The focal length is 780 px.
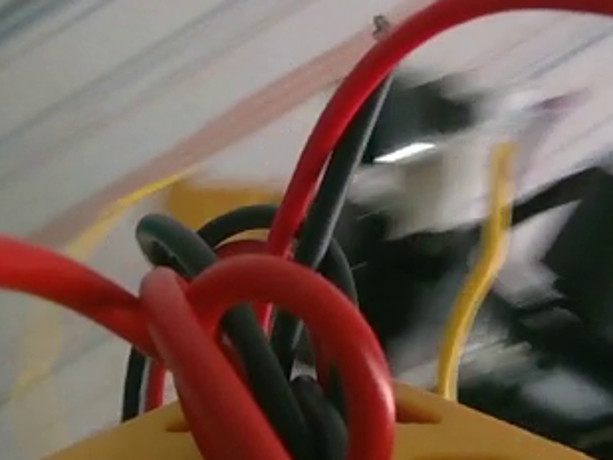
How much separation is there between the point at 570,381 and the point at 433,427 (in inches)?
9.97

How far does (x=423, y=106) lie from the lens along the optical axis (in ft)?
0.98

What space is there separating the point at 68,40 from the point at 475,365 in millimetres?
656

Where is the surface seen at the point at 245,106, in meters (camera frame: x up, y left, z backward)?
(0.129, 0.064, -0.791)

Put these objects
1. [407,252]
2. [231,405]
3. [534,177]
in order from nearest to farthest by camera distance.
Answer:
[231,405] → [407,252] → [534,177]

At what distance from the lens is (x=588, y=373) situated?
0.32 meters

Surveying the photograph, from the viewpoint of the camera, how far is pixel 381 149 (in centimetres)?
30.3

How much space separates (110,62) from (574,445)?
25.17 inches

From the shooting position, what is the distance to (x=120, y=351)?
78.3cm

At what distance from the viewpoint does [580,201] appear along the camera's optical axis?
315 millimetres

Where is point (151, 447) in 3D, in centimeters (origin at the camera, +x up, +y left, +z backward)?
(-2.1, 1.5, -7.7)

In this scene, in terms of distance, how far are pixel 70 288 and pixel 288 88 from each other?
0.73 m

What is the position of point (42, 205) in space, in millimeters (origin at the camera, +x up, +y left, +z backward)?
(27, 274, -801)

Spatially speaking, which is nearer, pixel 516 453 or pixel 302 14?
pixel 516 453

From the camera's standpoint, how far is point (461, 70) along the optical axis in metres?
0.77

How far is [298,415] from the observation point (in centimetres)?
7.6

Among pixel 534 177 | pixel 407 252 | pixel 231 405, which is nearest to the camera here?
pixel 231 405

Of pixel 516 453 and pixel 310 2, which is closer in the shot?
pixel 516 453

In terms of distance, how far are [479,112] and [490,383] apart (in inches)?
4.08

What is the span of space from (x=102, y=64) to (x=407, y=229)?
602mm

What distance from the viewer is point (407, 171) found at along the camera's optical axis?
0.987 feet

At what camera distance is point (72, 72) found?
0.81 meters

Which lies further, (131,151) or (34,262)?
(131,151)
